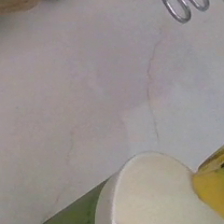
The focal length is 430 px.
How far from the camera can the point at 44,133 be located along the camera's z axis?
1.085ft

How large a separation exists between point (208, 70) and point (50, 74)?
247 millimetres

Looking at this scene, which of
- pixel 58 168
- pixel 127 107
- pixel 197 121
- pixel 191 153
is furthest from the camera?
pixel 197 121

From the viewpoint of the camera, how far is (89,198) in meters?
0.222

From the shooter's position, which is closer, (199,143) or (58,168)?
(58,168)

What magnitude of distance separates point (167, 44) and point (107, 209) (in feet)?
1.110

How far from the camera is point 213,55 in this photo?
0.566m

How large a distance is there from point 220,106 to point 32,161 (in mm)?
281

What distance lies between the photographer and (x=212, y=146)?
47.3cm

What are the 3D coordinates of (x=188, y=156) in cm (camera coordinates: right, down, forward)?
(7.4, 4.3, 43.9)

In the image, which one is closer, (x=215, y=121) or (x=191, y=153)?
(x=191, y=153)

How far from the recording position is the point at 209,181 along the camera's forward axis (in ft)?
0.728

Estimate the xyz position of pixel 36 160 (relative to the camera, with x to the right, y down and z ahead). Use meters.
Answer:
(-0.057, 0.036, 0.314)

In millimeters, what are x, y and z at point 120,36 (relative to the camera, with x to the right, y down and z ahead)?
(8, -81, 453)

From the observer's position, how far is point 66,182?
1.067 feet

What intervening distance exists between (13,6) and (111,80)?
14.5 cm

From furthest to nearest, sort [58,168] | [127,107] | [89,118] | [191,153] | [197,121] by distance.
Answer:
[197,121] → [191,153] → [127,107] → [89,118] → [58,168]

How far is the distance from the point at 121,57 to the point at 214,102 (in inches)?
5.56

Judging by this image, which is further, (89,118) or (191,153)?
(191,153)

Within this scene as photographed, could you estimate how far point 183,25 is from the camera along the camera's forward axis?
21.70 inches

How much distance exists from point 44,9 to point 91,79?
0.080 m

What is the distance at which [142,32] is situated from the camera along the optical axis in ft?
1.585

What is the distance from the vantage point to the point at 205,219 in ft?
0.763
